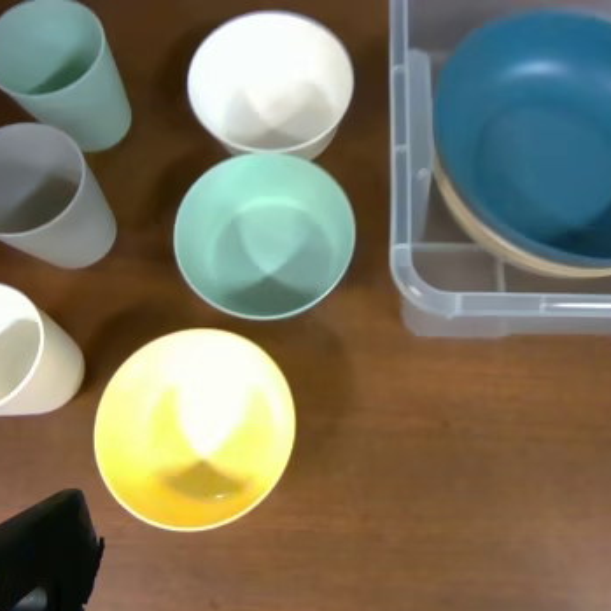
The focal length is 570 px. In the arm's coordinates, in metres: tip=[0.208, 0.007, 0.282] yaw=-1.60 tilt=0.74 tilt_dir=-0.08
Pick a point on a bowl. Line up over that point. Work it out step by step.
Bowl: at (193, 419)
Spot straight below the gripper: (351, 491)
Error right in the image ≈ -0.107 m
Error up in the image ≈ 0.046 m
Image right, in the arm's axes = (cos(yaw), sin(yaw)) = (cos(-1.60), sin(-1.60)) = (-0.029, -1.000)
Image up, in the arm's axes = (-sin(yaw), cos(yaw)) = (1.000, -0.029)
Move = error right × image right + error up × image up = -0.107 × (-0.029, -1.000) + 0.046 × (1.000, -0.029) = (0.049, 0.106) m
Target = tip + move = (0.208, 0.007) + (0.049, 0.106) = (0.257, 0.113) m
Length of the move = √(0.049² + 0.106²) = 0.117 m
Already lined up (within 0.02 m)? 0.117 ≥ 0.02, so no
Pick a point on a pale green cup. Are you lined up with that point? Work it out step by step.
Pale green cup: at (263, 233)
Spot straight below the gripper: (351, 491)
Error right in the image ≈ -0.069 m
Error up in the image ≈ 0.183 m
Image right, in the arm's axes = (cos(yaw), sin(yaw)) = (cos(-1.60), sin(-1.60)) = (-0.029, -1.000)
Image up, in the arm's axes = (-sin(yaw), cos(yaw)) = (1.000, -0.029)
Move = error right × image right + error up × image up = -0.069 × (-0.029, -1.000) + 0.183 × (1.000, -0.029) = (0.185, 0.064) m
Target = tip + move = (0.208, 0.007) + (0.185, 0.064) = (0.393, 0.071) m
Length of the move = √(0.185² + 0.064²) = 0.196 m
Lined up (within 0.02 m)? 0.196 ≥ 0.02, so no
